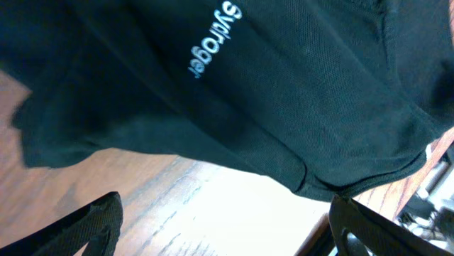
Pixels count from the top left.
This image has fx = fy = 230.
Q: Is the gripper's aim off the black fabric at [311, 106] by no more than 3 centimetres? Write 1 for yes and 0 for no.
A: 0
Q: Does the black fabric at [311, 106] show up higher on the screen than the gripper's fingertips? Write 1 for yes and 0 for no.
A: 1
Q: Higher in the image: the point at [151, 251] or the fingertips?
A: the fingertips
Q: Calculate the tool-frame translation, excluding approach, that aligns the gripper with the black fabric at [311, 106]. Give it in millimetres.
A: 55 millimetres right, 22 millimetres up
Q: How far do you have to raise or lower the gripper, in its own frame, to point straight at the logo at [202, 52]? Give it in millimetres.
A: 54 millimetres up
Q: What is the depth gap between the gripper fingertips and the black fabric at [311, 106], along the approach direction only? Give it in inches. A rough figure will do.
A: 3 inches
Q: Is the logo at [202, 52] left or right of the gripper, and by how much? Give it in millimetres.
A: 14 millimetres left
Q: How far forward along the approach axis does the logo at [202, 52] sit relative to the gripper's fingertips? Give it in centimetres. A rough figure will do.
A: 7 centimetres
